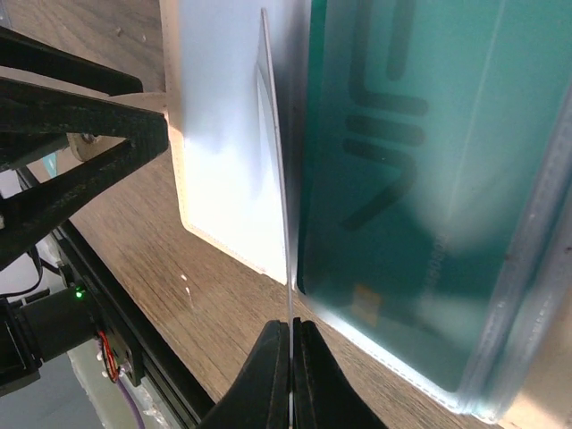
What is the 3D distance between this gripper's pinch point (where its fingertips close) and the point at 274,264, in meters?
0.039

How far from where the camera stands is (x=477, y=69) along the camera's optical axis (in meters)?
0.061

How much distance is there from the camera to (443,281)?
7.7cm

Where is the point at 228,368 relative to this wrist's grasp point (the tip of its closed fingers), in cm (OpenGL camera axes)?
(-3.5, -5.7, -11.1)

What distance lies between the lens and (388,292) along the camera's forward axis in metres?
0.088

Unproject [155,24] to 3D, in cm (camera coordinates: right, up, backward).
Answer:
(-5.6, 8.2, -14.9)

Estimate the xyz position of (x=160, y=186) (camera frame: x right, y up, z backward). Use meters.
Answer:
(-0.069, 0.016, -0.193)

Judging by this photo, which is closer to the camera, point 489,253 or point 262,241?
point 489,253

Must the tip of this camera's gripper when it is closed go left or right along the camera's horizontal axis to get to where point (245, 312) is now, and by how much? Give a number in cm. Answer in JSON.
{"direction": "left", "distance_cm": 2.1}

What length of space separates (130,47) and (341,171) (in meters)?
0.141

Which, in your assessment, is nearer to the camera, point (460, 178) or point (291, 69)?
point (460, 178)

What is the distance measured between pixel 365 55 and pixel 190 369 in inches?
9.74

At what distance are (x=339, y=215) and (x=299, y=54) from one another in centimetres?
4.3

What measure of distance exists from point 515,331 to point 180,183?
14.0 centimetres

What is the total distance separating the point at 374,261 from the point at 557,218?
39 millimetres

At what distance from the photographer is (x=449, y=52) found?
63 mm

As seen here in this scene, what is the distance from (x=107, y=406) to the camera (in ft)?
1.948

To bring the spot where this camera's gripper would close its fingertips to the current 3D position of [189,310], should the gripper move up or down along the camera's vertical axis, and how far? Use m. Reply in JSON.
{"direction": "down", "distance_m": 0.026}

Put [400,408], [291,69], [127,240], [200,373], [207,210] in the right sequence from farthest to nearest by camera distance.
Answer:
1. [127,240]
2. [200,373]
3. [207,210]
4. [400,408]
5. [291,69]

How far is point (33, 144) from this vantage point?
0.151 m

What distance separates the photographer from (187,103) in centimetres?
14.0

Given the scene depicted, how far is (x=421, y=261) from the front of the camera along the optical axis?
79mm

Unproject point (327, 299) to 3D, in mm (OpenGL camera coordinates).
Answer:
(13, -26, -105)

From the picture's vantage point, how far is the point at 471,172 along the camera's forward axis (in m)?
0.067

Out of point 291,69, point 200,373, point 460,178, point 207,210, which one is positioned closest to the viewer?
point 460,178

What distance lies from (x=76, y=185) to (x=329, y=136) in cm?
9.5

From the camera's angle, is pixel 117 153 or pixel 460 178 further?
pixel 117 153
